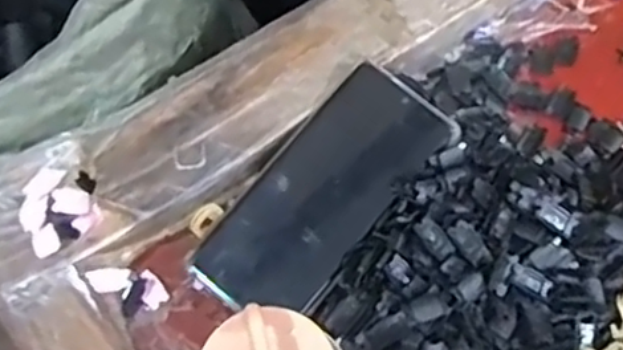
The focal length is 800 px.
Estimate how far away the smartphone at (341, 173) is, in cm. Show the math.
Edge pixels: (414, 89), (231, 308)
Actual size across the view ≈ 16.5 cm
Size in the image = sqrt((414 - 231)^2 + (308 - 89)^2) = 285 px
Depth = focal length * actual size / size in the image = 800 * 16.5 / 285 = 46.3 cm
